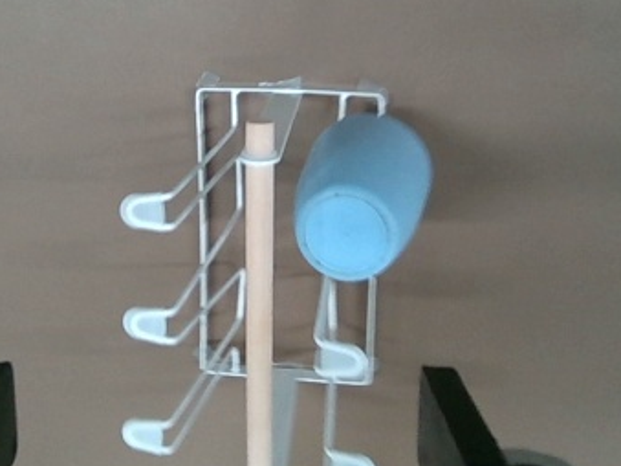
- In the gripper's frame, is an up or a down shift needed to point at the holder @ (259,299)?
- down
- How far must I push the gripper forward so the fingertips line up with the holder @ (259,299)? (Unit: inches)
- 7.5 in
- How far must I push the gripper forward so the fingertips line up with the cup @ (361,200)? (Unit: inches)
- 7.5 in
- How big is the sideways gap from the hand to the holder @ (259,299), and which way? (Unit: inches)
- right: 0.4 in
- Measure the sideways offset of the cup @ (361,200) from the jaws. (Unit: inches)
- right: 2.4 in
